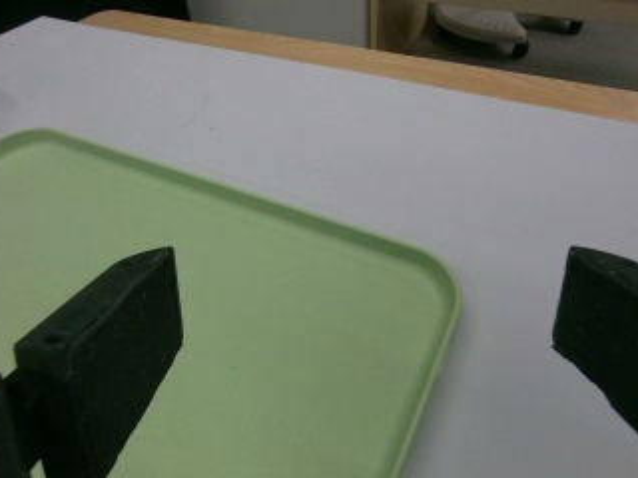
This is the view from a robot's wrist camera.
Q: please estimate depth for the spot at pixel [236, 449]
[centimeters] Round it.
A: Around 19 cm.
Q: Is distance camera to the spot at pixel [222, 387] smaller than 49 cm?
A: Yes.
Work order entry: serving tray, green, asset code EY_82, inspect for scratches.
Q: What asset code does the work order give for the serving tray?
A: The asset code given for the serving tray is EY_82.
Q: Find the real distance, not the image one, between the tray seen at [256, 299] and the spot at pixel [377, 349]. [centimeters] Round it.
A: Around 7 cm.
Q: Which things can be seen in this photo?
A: A green tray, a white tabletop with a wooden edge, two dark gripper fingers and part of a wheeled base on the floor are in view.
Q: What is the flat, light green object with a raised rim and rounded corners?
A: A tray
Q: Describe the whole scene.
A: An empty green tray rests on a white surface bordered by a wooden edge. Two dark gripper fingers reach in from the left and right sides. Behind the table, wooden furniture and part of a wheeled base stand on a grey floor.
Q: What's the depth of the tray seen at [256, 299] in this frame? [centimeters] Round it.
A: Around 24 cm.
